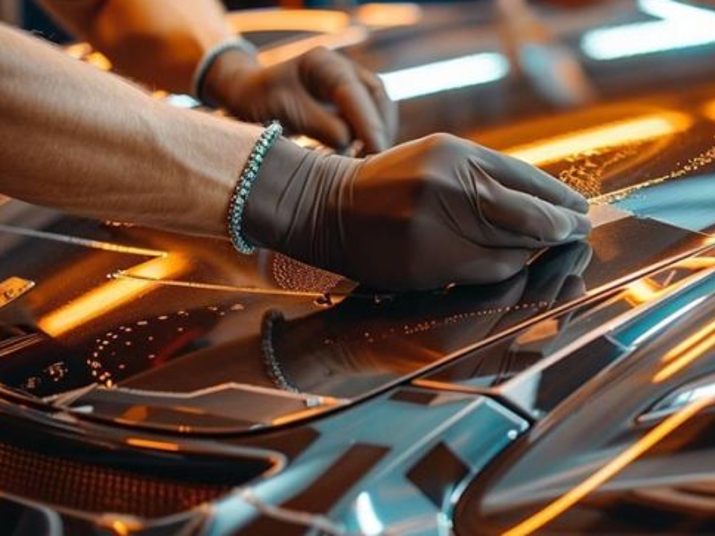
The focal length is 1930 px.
Roughly how far is the gray nitrile glove at (411, 211) from the beaded bracelet at (247, 188) in the actual scene?
(A) 9.2 centimeters (B) 17.1 centimeters
Answer: (A)
wondering how long the beaded bracelet is
(A) 6.4 centimeters (B) 3.0 centimeters
Answer: (A)
